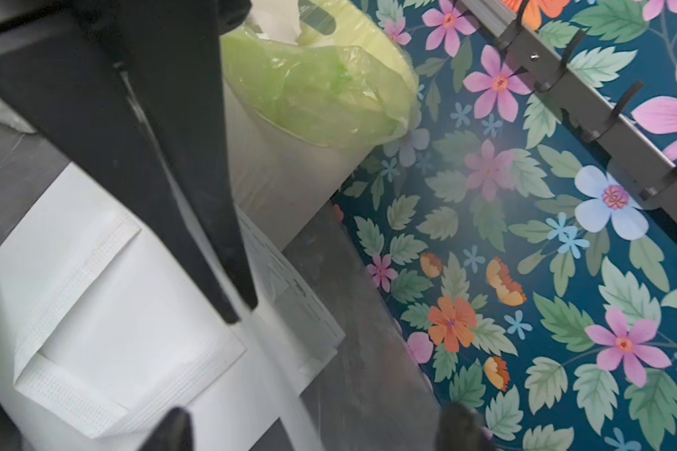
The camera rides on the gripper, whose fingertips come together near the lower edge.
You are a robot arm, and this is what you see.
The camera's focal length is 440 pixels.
lateral correction for the white bag at pixel [103, 338]	left
the white bag at pixel [103, 338] forward separation from fingertips along the approach axis	16.7 cm
